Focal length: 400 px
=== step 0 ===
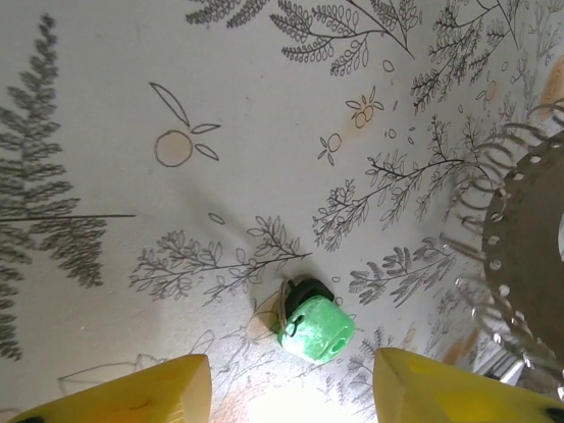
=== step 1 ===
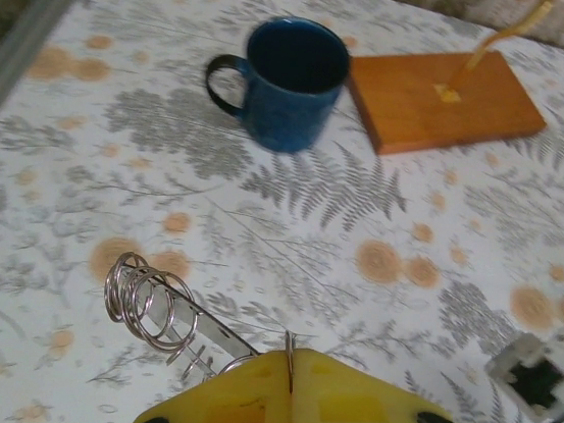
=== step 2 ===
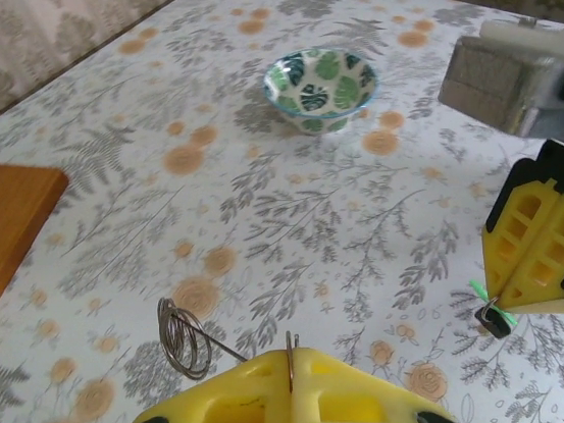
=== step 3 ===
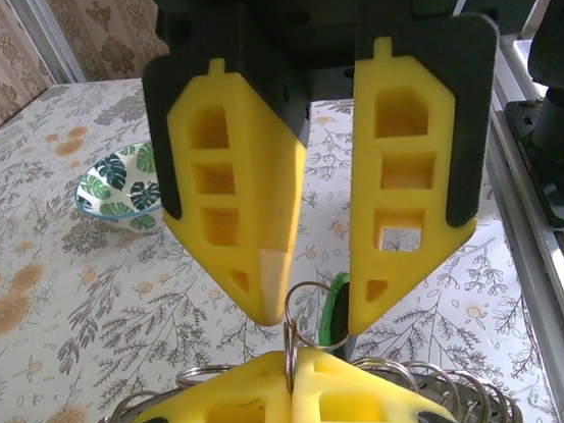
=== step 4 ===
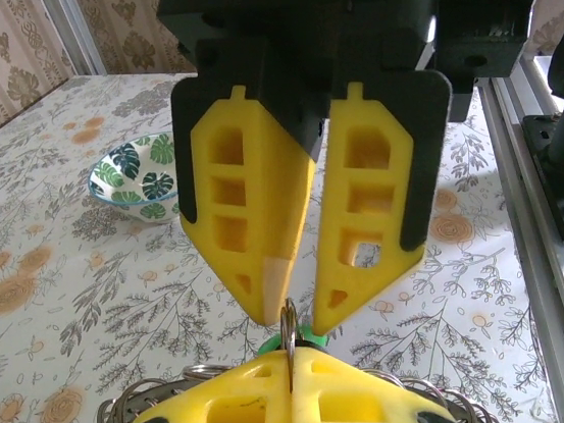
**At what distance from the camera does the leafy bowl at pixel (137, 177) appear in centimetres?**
43.0 cm

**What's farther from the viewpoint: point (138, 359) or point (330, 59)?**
point (138, 359)

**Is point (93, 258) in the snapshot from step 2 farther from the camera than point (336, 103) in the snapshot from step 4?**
yep

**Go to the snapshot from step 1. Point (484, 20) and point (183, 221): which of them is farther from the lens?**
point (484, 20)

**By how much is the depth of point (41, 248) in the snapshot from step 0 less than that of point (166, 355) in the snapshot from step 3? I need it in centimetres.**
22.4 cm

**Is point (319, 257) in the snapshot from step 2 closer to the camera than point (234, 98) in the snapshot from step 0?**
nope

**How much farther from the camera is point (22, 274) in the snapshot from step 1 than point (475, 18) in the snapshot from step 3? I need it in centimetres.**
21.9 cm

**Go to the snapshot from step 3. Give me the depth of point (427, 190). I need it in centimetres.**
8.1 cm

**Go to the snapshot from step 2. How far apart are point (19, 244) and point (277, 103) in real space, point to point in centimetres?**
29.9 cm

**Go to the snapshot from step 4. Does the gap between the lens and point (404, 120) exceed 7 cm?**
yep

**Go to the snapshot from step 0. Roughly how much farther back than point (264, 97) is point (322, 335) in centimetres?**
4.3 cm

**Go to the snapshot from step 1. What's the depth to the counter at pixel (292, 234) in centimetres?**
34.5 cm

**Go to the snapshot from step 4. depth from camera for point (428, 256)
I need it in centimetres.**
33.1 cm

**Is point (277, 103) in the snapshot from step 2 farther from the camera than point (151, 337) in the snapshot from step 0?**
yep

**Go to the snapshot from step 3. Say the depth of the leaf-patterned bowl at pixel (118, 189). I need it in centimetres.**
42.1 cm

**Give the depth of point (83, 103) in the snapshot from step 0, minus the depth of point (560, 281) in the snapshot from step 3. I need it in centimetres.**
-22.3 cm

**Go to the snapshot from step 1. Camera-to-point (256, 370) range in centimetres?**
8.0 cm

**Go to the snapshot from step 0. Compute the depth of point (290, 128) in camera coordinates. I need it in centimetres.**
10.5 cm

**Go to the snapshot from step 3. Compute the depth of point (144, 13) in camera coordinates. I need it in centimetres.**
68.8 cm

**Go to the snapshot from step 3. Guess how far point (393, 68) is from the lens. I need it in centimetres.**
7.9 cm

